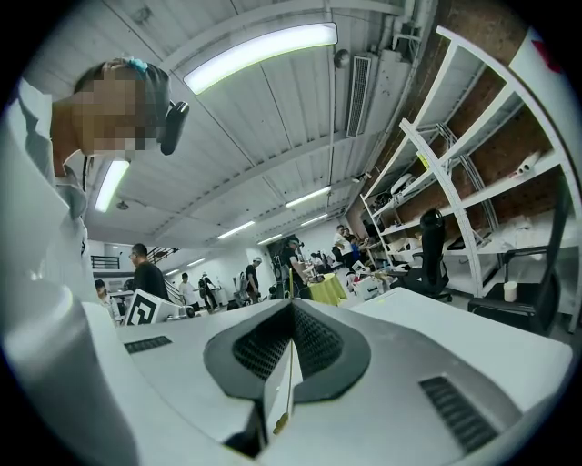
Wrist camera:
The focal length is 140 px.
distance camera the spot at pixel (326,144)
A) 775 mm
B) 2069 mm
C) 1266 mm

B

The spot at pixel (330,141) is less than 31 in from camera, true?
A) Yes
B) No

B

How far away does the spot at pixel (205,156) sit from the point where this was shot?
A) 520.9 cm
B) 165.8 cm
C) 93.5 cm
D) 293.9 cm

B

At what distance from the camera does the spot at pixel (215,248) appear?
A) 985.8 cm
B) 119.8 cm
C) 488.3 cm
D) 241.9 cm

C

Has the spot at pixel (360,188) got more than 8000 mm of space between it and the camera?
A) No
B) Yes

A

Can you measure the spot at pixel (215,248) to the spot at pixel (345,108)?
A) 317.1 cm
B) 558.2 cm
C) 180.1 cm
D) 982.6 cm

B

